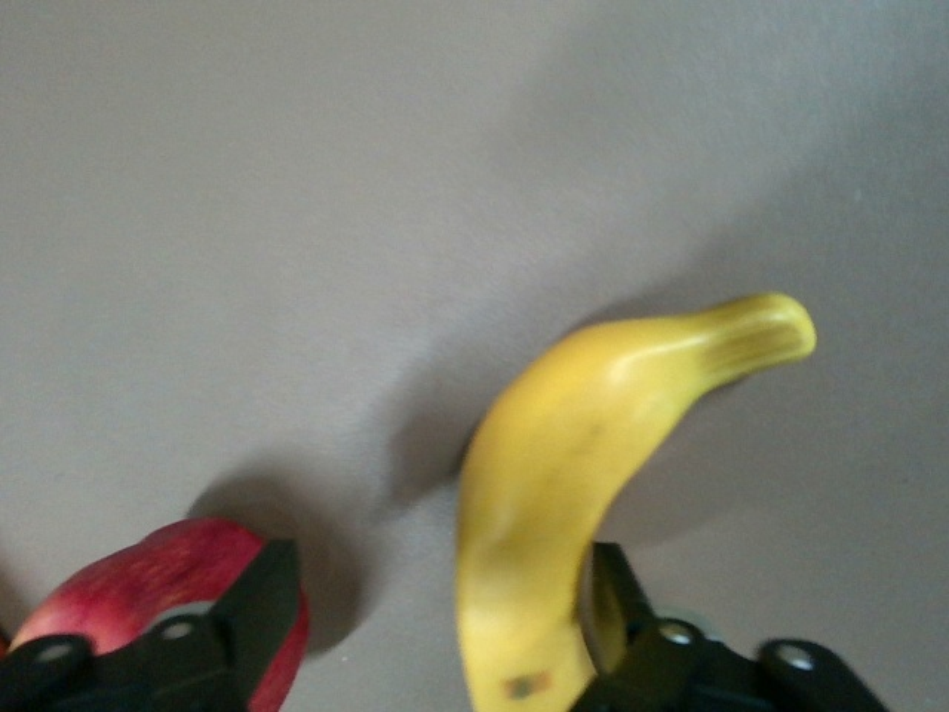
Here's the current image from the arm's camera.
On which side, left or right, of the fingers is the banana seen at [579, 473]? Should be right.
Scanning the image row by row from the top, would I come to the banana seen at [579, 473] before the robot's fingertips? Yes.
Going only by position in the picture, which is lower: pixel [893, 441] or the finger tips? The finger tips are lower in the picture.
